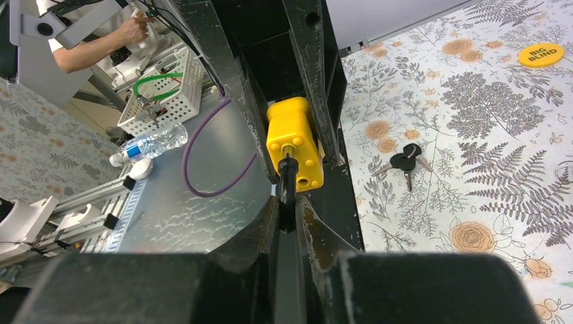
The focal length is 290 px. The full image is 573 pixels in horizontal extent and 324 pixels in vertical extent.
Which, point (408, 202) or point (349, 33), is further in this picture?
point (349, 33)

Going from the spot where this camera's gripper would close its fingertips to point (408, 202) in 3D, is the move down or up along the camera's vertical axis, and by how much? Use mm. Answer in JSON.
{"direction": "down", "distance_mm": 29}

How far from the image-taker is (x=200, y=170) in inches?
23.96

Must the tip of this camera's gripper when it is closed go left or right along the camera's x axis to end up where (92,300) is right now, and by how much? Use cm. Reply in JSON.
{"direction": "left", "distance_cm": 2.0}

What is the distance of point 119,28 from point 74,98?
1575 mm

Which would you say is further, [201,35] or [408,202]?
[408,202]

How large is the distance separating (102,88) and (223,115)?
91.12 inches

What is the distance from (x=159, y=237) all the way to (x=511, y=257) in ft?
1.706

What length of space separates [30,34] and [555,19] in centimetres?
89.8

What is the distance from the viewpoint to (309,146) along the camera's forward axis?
0.518ft

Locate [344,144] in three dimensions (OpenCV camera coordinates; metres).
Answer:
(0.091, -0.035, 0.483)

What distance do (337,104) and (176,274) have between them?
179 mm

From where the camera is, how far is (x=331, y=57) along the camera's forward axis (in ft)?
0.616

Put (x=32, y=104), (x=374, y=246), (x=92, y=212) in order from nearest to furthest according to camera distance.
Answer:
(x=374, y=246) < (x=92, y=212) < (x=32, y=104)

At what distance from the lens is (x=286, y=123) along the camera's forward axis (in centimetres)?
16.1

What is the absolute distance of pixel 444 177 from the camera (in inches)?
14.44

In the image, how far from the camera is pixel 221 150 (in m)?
0.618

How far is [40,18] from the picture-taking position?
21.18 inches

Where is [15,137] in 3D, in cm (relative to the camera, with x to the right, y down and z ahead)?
(-157.0, -16.1, 166.0)

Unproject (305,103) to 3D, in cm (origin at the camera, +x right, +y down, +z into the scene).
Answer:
(1.0, -3.7, 17.3)

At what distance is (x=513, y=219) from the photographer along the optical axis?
303mm

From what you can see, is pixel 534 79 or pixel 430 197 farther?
pixel 534 79

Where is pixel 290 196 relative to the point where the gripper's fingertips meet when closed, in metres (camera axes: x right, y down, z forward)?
(0.001, -0.004, -0.012)

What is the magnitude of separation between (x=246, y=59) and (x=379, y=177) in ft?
0.907

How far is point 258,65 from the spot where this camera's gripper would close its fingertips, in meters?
0.106

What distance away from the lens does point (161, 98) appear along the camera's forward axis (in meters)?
0.767

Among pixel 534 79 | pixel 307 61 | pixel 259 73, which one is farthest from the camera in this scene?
pixel 534 79
